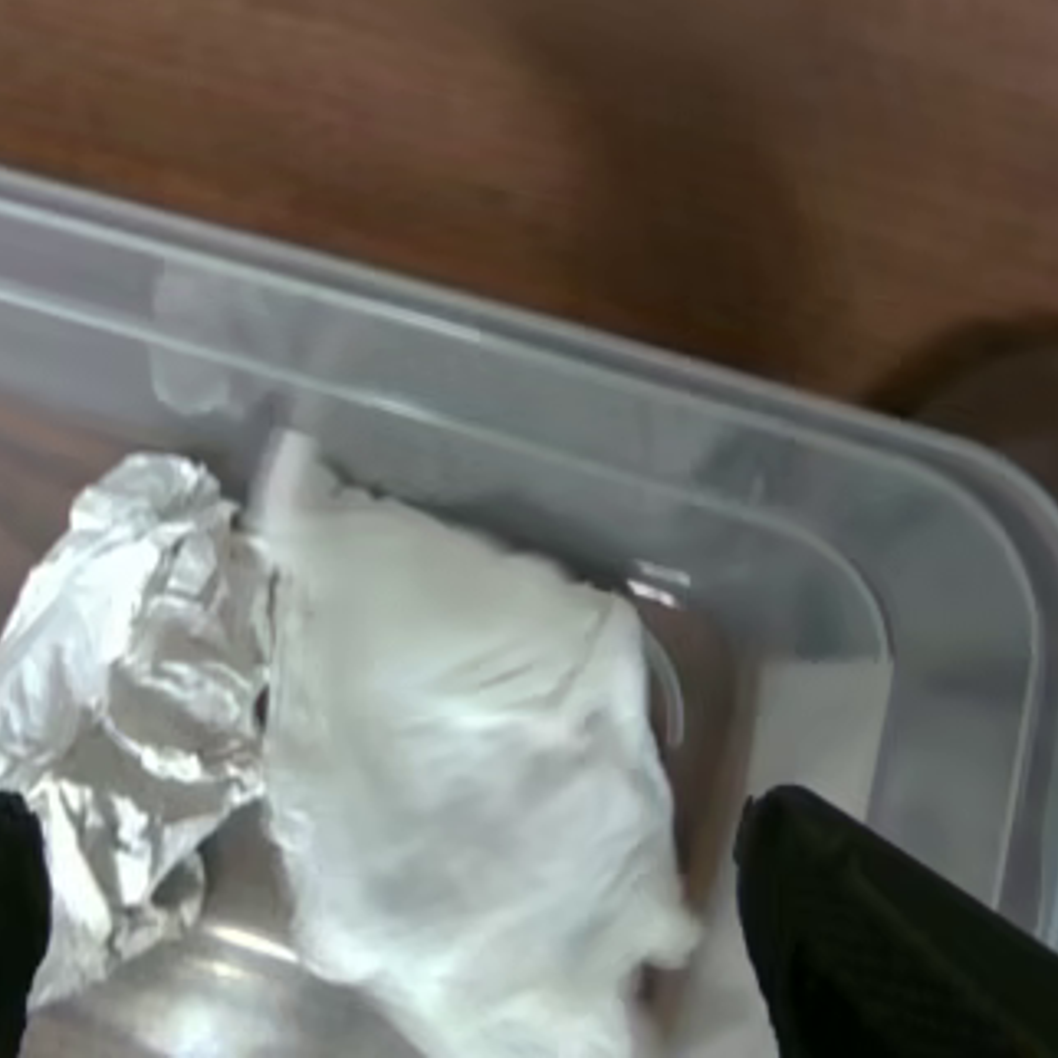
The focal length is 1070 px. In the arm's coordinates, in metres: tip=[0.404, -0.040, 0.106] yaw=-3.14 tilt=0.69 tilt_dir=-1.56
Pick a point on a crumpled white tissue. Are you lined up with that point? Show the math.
Crumpled white tissue: at (441, 734)
Going straight down, the gripper lands at: (378, 791)
Gap right in the image ≈ 0.010 m
Gap up in the image ≈ 0.010 m
Image right, in the arm's axes = (cos(yaw), sin(yaw)) = (cos(-3.14), sin(-3.14)) = (-1.000, -0.002)
Image up, in the arm's axes = (-sin(yaw), cos(yaw)) = (0.002, -1.000)
Move = gap right × image right + gap up × image up = 0.010 × (-1.000, -0.002) + 0.010 × (0.002, -1.000) = (-0.010, -0.010) m
New position = tip + move = (0.404, -0.040) + (-0.010, -0.010) = (0.394, -0.050) m
Length of the move = √((-0.010)² + (-0.010)²) = 0.014 m
Lined up (within 0.02 m)? 0.014 < 0.02, so yes
